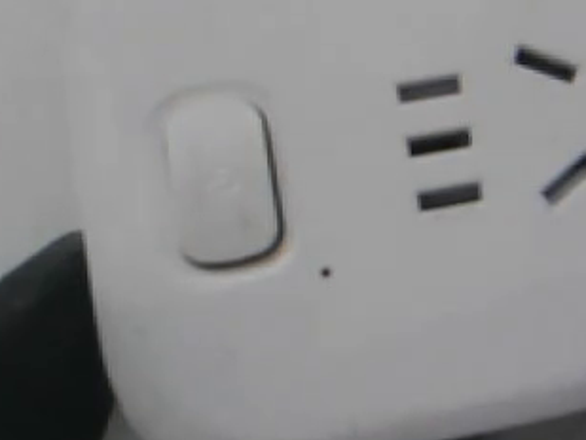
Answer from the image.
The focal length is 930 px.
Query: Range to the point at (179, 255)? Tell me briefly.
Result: The z-distance from the camera to the point at (179, 255) is 10.3 centimetres.
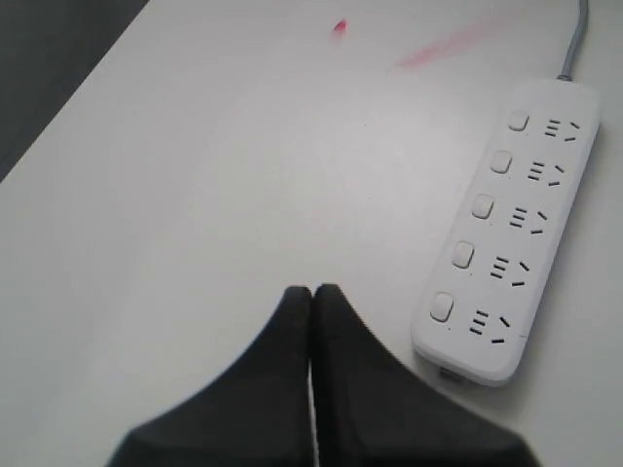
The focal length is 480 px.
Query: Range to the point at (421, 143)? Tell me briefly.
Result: The z-distance from the camera to the point at (421, 143) is 44.9 centimetres.
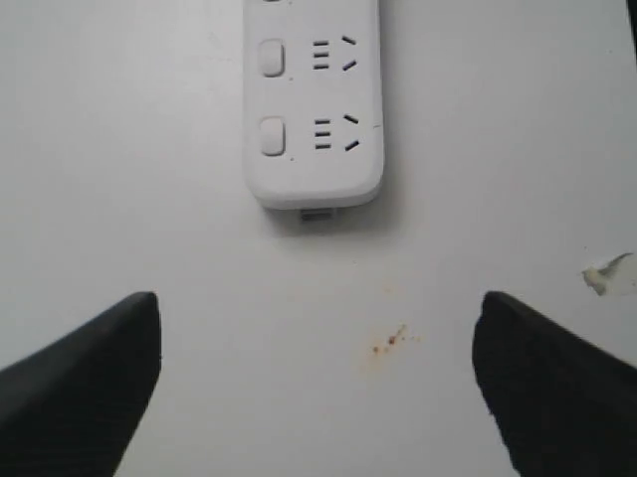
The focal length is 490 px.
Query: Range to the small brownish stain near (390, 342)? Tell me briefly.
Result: The z-distance from the camera to the small brownish stain near (390, 342) is 25.3 centimetres.
